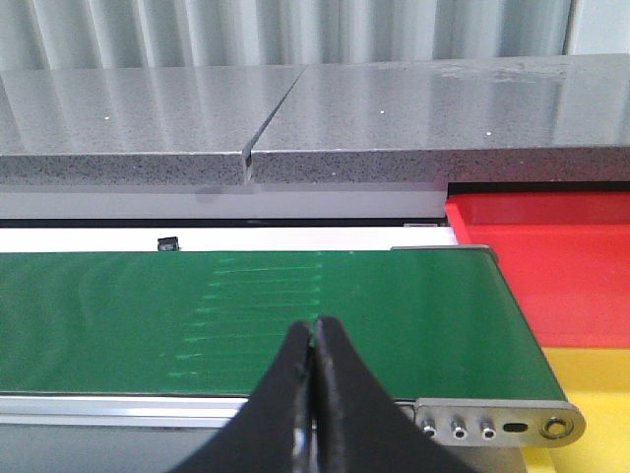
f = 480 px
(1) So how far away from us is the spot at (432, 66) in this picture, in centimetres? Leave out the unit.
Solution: 94.9
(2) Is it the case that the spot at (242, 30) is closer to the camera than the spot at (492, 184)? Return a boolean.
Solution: False
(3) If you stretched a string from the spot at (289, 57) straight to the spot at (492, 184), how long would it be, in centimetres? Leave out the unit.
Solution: 68.3
